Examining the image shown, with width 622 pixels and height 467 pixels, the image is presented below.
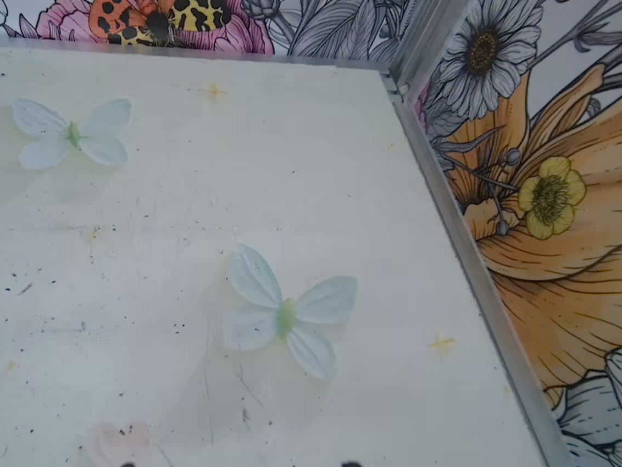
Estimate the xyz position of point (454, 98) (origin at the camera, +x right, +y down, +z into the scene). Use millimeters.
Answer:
(175, -158, 528)

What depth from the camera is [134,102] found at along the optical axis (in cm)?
37.4

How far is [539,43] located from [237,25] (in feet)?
1.049

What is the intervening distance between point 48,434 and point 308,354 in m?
0.186

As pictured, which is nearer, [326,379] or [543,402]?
[326,379]

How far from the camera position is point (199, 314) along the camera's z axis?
27.5 centimetres

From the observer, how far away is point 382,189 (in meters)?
0.413

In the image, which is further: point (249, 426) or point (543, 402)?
point (543, 402)

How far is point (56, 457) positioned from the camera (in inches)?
7.56

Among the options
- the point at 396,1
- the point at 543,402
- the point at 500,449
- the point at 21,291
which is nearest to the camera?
the point at 21,291

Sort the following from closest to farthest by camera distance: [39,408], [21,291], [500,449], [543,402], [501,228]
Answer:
[39,408]
[21,291]
[500,449]
[543,402]
[501,228]

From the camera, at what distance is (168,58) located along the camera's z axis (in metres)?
0.428

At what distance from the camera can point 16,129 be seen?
31.1 cm

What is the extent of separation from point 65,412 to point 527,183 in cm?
45.3

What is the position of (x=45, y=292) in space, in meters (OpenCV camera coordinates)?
(-0.198, 0.041, 0.242)

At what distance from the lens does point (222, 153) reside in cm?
37.3

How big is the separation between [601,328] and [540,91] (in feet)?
0.695

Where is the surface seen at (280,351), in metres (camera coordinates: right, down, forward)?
(-0.025, 0.086, 0.282)

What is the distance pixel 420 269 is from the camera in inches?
14.54

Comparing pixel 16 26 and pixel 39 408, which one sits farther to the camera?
pixel 16 26

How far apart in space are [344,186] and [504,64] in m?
0.219

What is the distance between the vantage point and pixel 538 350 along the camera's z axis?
392 millimetres

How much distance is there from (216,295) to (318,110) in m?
0.257
